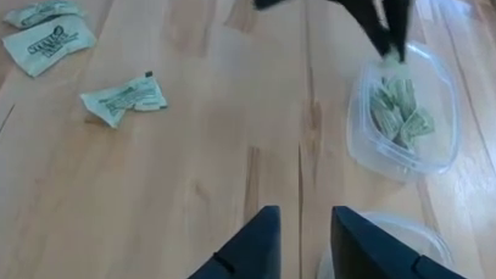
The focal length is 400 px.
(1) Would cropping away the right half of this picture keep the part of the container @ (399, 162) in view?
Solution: no
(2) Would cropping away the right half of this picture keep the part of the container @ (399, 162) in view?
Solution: no
